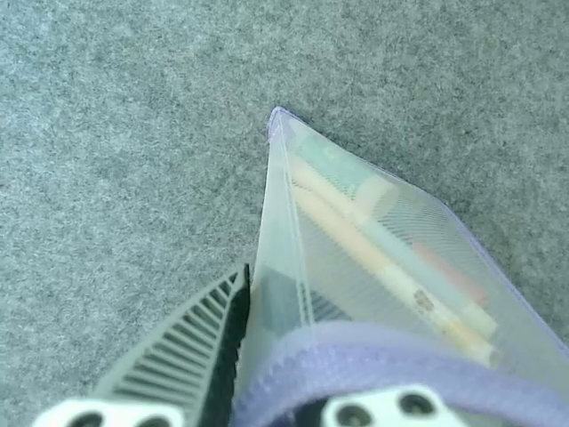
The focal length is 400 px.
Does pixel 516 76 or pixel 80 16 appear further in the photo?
pixel 516 76

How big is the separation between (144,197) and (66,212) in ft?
0.150

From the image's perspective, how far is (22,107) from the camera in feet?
0.766

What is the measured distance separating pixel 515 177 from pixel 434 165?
6.2 cm

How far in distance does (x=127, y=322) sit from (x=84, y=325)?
1.01 inches

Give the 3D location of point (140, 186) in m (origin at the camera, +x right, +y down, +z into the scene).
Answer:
(-0.087, -0.017, 0.247)

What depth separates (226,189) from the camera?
10.05 inches

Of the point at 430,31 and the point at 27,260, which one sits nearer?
the point at 27,260

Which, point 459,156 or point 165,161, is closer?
point 165,161

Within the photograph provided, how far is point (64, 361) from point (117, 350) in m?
0.032

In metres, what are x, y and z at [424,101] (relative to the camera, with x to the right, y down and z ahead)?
(0.096, -0.076, 0.273)

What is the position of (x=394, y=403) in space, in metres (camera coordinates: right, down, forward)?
(0.019, 0.032, 0.069)

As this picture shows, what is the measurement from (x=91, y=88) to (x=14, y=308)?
139 mm

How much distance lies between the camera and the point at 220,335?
0.094 metres

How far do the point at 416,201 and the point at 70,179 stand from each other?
0.216 meters

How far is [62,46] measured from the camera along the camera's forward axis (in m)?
0.234

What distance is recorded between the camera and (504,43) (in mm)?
280

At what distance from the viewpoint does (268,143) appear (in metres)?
0.257

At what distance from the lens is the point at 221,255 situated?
0.258 metres

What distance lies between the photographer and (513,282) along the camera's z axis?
0.292m

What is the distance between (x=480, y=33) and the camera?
0.910 ft
